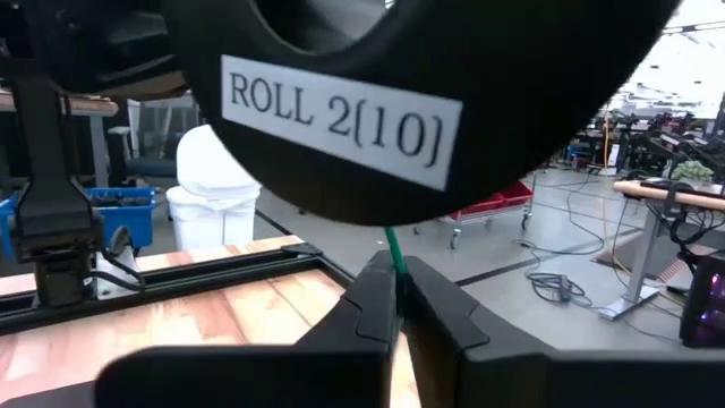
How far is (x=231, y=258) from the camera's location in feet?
2.098

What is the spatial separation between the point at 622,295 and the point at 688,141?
1.012 meters

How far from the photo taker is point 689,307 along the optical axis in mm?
1854

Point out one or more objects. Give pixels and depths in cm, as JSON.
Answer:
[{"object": "labelled housing", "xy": [339, 119], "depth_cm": 4.7}]

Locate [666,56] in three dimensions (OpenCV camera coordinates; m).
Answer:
(3.282, -1.627, 3.933)

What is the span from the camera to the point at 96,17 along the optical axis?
0.303 ft

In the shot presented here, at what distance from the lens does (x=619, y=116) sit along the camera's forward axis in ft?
14.210

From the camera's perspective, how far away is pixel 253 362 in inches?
1.35

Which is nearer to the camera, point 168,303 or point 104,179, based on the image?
point 168,303

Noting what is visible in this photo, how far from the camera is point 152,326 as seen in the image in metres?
0.461

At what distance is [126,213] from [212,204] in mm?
379

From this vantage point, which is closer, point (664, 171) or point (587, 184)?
point (664, 171)

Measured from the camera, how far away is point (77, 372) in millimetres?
376

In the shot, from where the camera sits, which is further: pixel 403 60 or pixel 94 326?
pixel 94 326

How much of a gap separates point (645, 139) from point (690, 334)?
42.59 inches

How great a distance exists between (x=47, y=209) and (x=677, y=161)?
252.8 centimetres

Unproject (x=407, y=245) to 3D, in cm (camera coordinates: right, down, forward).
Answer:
(35.3, 32.5, 302.5)

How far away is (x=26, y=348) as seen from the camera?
0.406 metres
